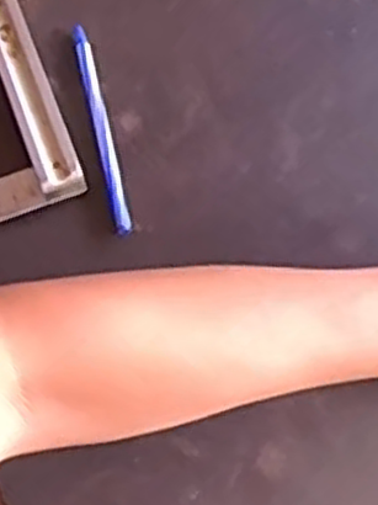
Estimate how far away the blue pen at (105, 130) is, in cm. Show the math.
Edge pixels: (77, 24), (126, 235)
Physical span across the line of sight ≈ 12.6 cm
Span in pixels = √((126 − 77)² + (235 − 24)²) = 217 px
Focal length ≈ 910 px
Distance from the camera = focal length × physical span ÷ span in pixels = 910 × 12.6 ÷ 217 = 52.8 cm
